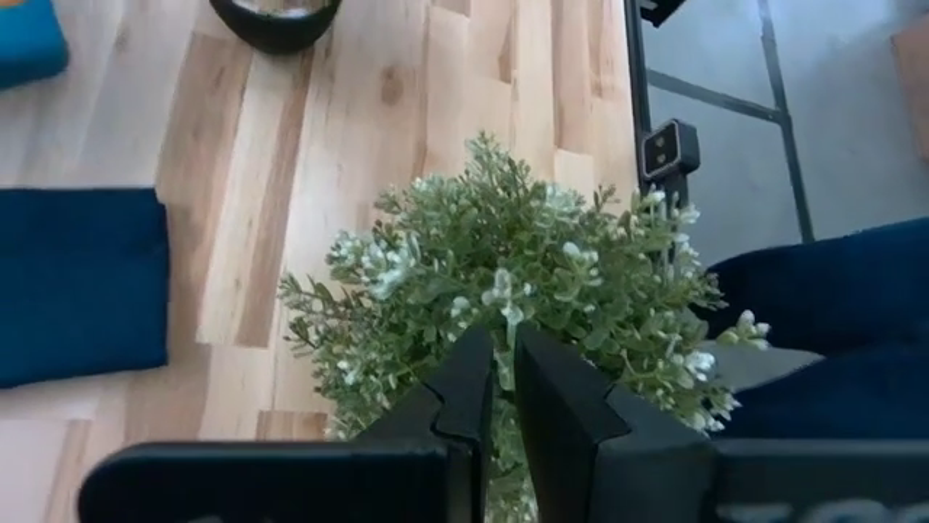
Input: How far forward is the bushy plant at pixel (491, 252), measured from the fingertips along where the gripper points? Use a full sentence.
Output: The approach-axis offset between the TCP and the bushy plant at pixel (491, 252) is 0.079 metres.
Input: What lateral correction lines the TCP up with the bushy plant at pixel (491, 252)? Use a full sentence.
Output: Laterally, the bushy plant at pixel (491, 252) lies away from the gripper tips by 0.001 metres left.
